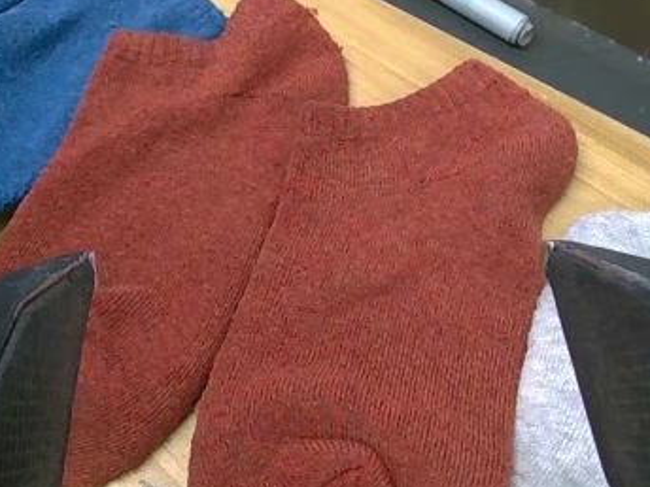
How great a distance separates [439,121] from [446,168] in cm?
1.9

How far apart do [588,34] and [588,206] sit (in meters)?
1.019

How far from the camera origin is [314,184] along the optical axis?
0.791 feet

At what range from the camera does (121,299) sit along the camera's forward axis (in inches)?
8.55

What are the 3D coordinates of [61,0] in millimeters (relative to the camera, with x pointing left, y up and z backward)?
(108, 100, -291)

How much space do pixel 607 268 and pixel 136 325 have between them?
0.151 m

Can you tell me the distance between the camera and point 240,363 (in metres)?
0.203

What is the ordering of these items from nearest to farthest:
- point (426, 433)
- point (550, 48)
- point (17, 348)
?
point (17, 348), point (426, 433), point (550, 48)

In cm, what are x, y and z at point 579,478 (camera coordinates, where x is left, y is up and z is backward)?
(-6.0, -5.6, -18.6)

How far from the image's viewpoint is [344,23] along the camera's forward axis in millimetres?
288

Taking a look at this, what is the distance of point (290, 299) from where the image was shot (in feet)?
0.704

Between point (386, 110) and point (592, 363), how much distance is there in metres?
0.167

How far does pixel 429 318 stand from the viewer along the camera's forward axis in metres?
0.208

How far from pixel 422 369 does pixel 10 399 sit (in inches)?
5.54

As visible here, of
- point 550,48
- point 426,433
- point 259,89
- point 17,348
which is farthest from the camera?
point 550,48

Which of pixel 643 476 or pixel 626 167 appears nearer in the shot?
pixel 643 476

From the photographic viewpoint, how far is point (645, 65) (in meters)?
1.117

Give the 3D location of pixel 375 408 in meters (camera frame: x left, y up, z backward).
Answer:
(-0.012, -0.041, -0.191)

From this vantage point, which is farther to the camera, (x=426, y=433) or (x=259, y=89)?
(x=259, y=89)

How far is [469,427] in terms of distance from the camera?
0.619ft

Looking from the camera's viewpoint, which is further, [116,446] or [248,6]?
[248,6]

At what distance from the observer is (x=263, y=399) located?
0.195m

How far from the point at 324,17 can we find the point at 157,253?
122mm
